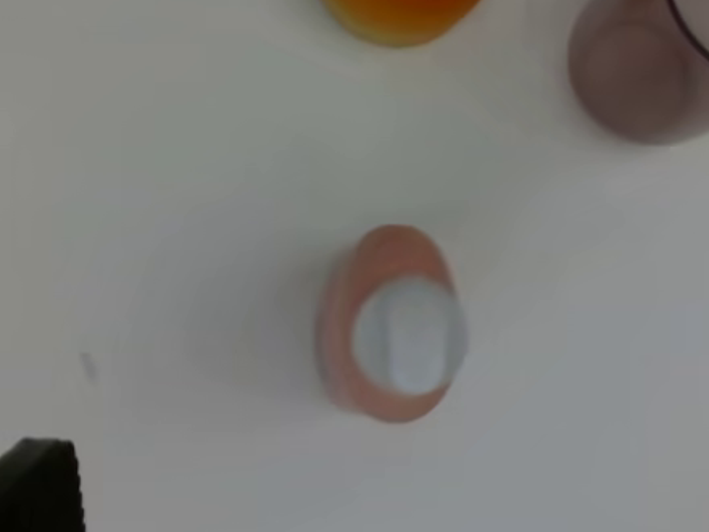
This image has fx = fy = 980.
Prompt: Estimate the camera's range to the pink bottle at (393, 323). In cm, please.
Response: About 23cm.

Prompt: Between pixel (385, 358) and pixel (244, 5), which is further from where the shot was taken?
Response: Pixel (244, 5).

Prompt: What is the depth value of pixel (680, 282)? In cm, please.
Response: About 35cm.

